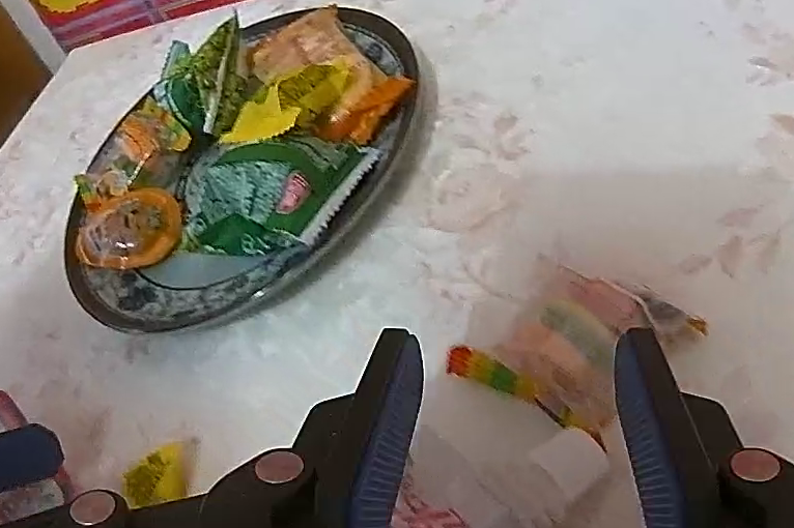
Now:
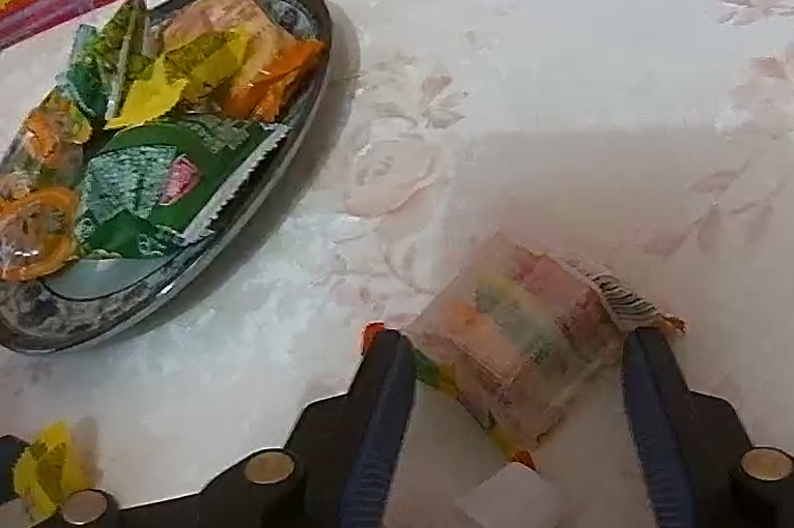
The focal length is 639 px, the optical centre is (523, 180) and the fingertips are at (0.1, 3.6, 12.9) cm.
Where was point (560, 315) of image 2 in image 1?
[613, 324]
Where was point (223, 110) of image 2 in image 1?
[322, 133]
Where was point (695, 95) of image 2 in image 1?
[723, 144]
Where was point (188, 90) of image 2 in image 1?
[300, 117]
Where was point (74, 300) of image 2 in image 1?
[172, 289]
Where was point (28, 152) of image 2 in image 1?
[125, 154]
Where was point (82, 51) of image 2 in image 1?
[176, 66]
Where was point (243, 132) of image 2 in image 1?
[342, 153]
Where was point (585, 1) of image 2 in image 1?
[635, 57]
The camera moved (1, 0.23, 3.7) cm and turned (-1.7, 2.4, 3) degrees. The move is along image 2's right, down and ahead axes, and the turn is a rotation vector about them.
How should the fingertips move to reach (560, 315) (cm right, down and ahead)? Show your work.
Same point in image 1: (613, 324)
Lens distortion: small
Corrected for the turn = (613, 324) rotated by (1.7, -2.4, -3) degrees = (592, 299)
Disparity in x = 592 - 560 = 32 px
Pixels from centre = 592 - 523 = 69 px
Depth = (focal length × move right - pixels from centre × move ahead) / disparity = (639 × 1 - 69 × 3.7) / 32 = (639 - 255.3) / 32 = 383.7 / 32 = 12.0 cm
Right of the camera = (x - centre x) × depth / focal length = (560 - 523) × 12.0 / 639 = 0.7 cm
Down from the camera = (y - centre y) × depth / focal length = (315 - 180) × 12.0 / 639 = 2.5 cm
Offset = (right, down, depth) - fingertips = (0.7, 2.5, 12.0) - (0.1, 3.6, 12.9) = (0.6, -1.1, -0.9) cm
Would closing now pinch that exact spot? maybe
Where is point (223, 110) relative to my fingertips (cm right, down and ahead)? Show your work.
Same point in image 1: (322, 133)
Lens distortion: too large to triangulate
Depth ≈ 17.7 cm
Right of the camera ≈ -9.1 cm
Down from the camera ≈ -2.1 cm
Offset = (right, down, depth) - fingertips = (-9.1, -2.1, 17.7) - (0.1, 3.6, 12.9) = (-9.2, -5.7, 4.8) cm
Would closing now pinch that exact spot? no
